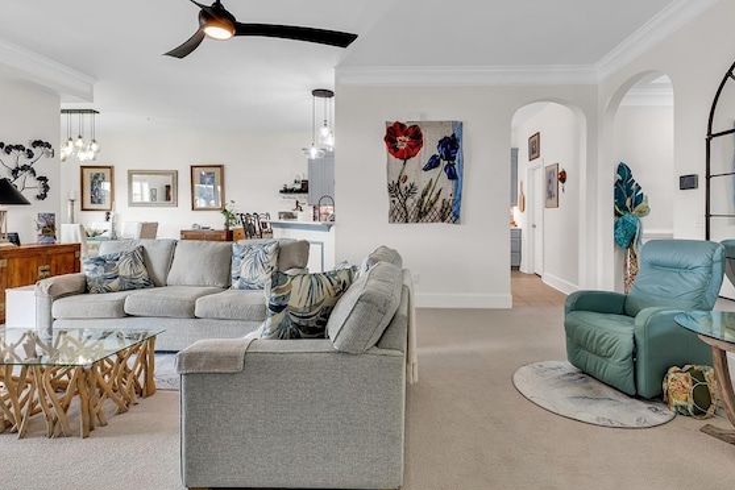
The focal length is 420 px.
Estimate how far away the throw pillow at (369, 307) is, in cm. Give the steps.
Opposite edges: (392, 263), (339, 351)
True span: about 39.6 cm
Apparent span = sqrt((392 - 339)^2 + (351 - 263)^2) = 103 px
Distance from the camera = focal length * true span / apparent span = 420 * 39.6 / 103 = 161.5 cm
